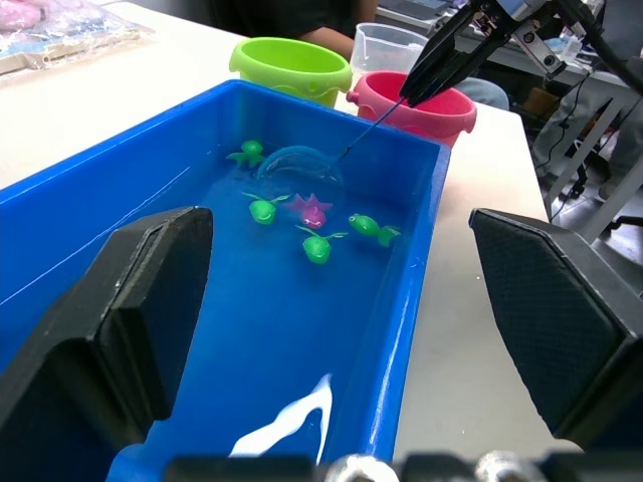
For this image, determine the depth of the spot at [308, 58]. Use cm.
It's about 41.6 centimeters away.

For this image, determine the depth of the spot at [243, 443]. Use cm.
It's about 16.8 centimeters away.

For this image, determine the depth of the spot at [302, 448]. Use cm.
It's about 17.2 centimeters away.

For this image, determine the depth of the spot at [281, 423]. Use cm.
It's about 17.9 centimeters away.

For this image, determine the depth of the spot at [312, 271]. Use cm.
It's about 26.3 centimeters away.

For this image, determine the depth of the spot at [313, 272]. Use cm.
It's about 26.3 centimeters away.

